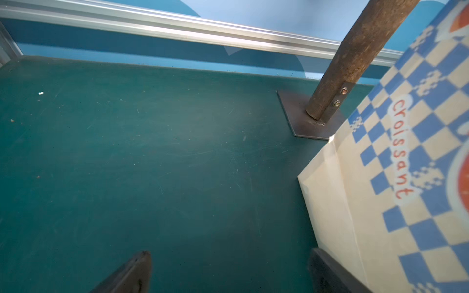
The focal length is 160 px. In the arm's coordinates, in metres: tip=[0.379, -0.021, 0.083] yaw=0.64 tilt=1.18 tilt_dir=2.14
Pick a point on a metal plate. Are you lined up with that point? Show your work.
Metal plate: at (306, 127)
Where the gripper would land if lowered straight down: (217, 269)
Error right in the image ~ 0.150 m
Error up in the image ~ 0.204 m
Image right, in the arm's axes = (cos(yaw), sin(yaw)) = (cos(0.64), sin(0.64)) = (0.802, 0.597)
Image up, in the arm's axes = (-sin(yaw), cos(yaw)) = (-0.597, 0.802)
Move = error right * image right + error up * image up = 0.150 * (0.802, 0.597) + 0.204 * (-0.597, 0.802) = (-0.001, 0.253) m
Target = tip + move = (0.379, -0.021) + (-0.001, 0.253) = (0.378, 0.232) m
Length of the move = sqrt((-0.001)**2 + 0.253**2) = 0.253 m
Lined up (within 0.02 m)? 0.253 >= 0.02, so no
